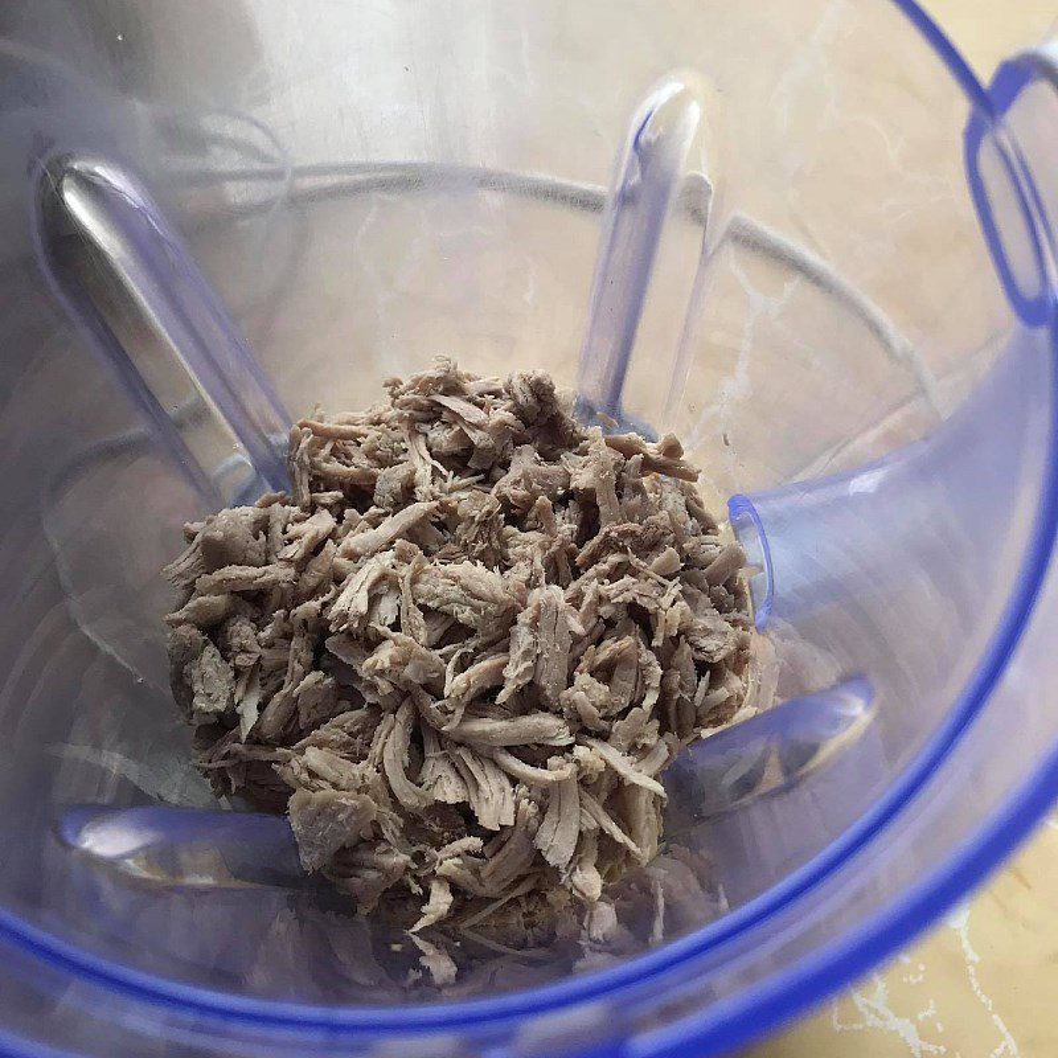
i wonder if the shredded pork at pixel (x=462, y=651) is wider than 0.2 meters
nope

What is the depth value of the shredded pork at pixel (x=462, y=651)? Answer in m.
0.267 meters

